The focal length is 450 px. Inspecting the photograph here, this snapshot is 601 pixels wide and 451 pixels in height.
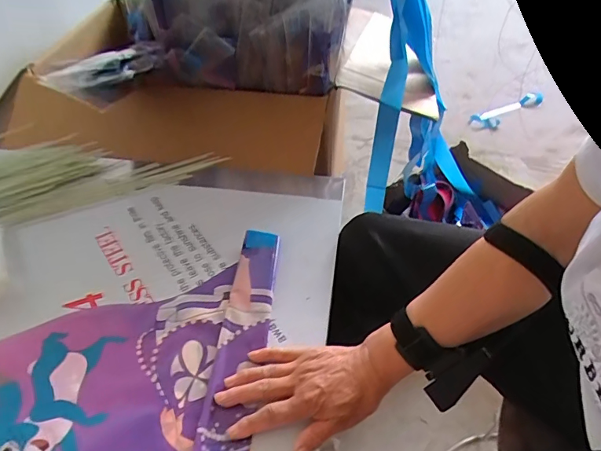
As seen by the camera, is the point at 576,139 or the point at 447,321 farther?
the point at 576,139

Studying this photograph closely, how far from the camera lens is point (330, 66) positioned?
0.731 m

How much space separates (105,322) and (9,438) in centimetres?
14.0

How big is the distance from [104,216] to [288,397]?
1.254ft

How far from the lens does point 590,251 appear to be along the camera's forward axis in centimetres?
27.5

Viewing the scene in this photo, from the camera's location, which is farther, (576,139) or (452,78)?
(452,78)

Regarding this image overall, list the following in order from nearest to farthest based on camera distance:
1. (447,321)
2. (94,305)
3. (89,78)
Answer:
(447,321) → (94,305) → (89,78)

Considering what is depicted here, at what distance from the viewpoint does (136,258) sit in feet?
1.941

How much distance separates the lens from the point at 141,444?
43.3 cm

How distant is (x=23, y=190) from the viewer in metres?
0.649

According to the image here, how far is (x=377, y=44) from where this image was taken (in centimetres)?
82.3

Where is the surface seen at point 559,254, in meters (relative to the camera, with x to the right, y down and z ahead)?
(0.212, 0.024, 0.367)

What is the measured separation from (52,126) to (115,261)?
11.98 inches

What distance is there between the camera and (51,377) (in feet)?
1.582

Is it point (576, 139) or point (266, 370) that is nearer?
point (266, 370)

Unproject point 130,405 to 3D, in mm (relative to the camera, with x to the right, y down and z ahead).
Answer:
(-174, 183, 459)

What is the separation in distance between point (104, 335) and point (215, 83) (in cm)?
44.5

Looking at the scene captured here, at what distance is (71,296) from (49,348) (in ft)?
0.226

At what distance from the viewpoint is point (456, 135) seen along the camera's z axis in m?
1.525

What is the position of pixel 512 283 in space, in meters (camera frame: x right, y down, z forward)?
(0.185, 0.050, 0.393)

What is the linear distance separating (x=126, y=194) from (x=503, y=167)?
3.548 ft

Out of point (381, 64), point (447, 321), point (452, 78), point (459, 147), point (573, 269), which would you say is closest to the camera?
point (573, 269)

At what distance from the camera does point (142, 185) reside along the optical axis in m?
0.682
